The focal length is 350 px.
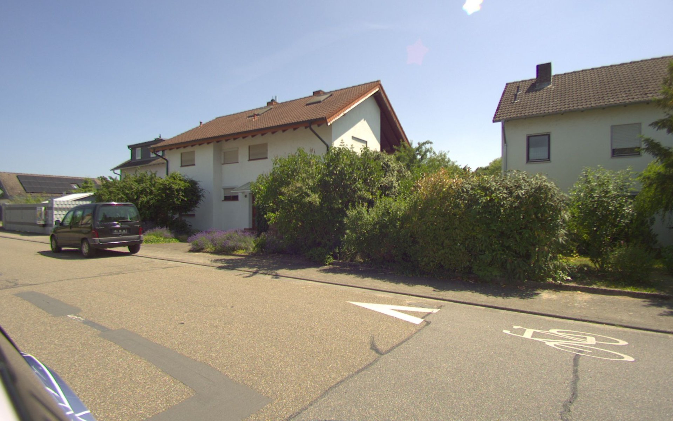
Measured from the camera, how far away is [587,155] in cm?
1485

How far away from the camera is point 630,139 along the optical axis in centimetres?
1412

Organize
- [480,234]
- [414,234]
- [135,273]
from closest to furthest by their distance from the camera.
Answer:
[480,234] < [414,234] < [135,273]

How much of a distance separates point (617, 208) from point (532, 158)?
9.02 m

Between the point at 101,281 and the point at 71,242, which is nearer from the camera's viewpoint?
the point at 101,281

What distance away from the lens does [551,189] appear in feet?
21.7

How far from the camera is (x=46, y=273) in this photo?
8950mm

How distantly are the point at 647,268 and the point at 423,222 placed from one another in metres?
4.41

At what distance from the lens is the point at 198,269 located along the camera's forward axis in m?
9.87

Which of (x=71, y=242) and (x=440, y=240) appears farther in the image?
(x=71, y=242)

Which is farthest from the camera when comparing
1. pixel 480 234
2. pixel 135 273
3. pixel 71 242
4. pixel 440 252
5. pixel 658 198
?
pixel 71 242

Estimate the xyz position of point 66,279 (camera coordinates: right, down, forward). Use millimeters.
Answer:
(-6091, 1569, 8039)

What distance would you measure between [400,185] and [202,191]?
13.1 metres

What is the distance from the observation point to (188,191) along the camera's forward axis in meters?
18.3

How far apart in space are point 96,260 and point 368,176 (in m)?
9.34

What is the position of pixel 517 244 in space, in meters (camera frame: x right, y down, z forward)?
(3.69, 0.68, 6.94)

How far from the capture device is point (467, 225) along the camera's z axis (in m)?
7.42

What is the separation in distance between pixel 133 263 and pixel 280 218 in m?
4.80

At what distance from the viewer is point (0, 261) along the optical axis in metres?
11.1

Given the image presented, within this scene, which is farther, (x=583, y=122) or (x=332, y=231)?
(x=583, y=122)

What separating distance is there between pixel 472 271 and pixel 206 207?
1668 centimetres

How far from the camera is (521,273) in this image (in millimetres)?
7342

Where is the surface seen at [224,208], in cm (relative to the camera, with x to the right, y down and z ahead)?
(-631, -7, 2069)
